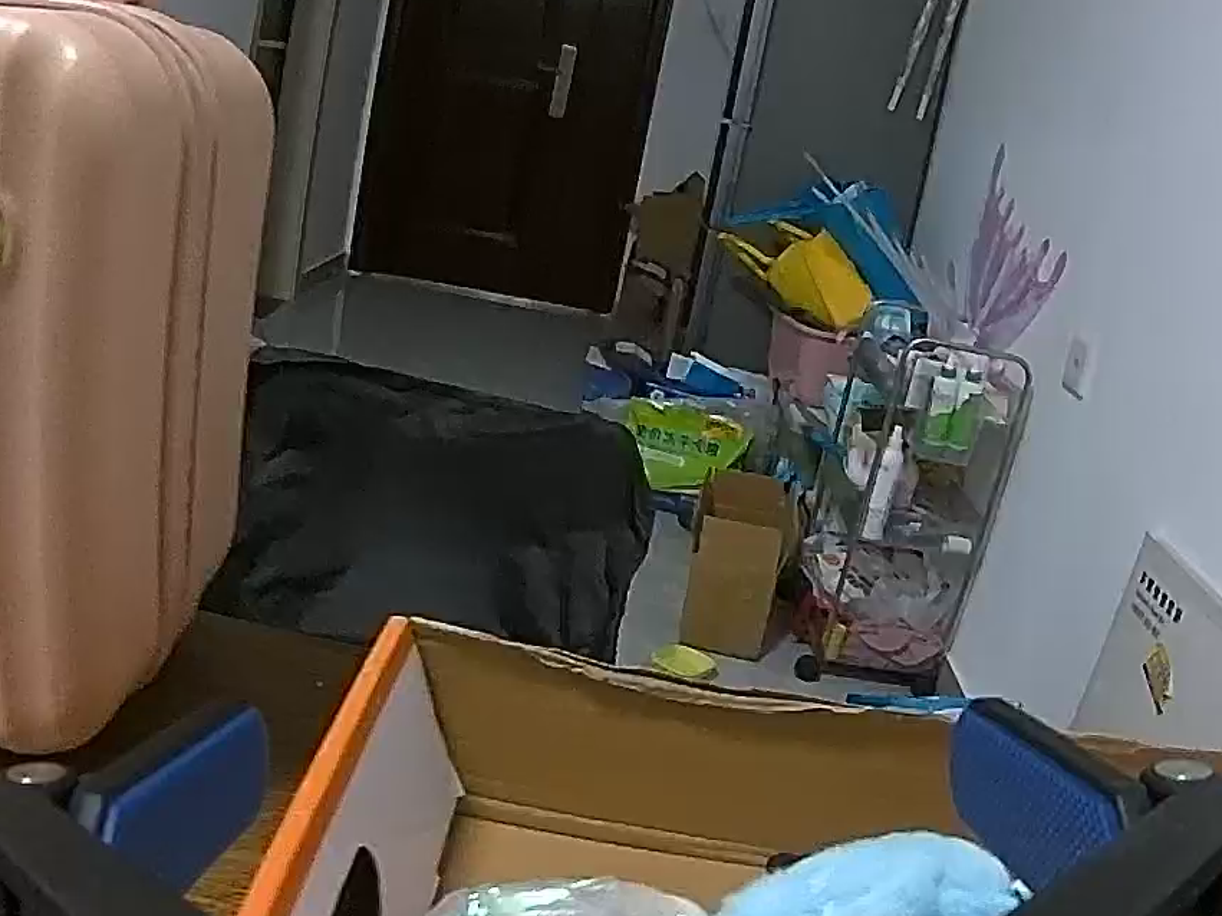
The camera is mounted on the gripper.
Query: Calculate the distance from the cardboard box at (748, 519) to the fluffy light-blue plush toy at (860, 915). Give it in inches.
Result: 71
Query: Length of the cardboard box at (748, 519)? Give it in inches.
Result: 14
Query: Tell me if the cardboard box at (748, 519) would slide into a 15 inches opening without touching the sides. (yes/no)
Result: Yes.
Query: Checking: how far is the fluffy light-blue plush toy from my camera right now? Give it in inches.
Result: 9
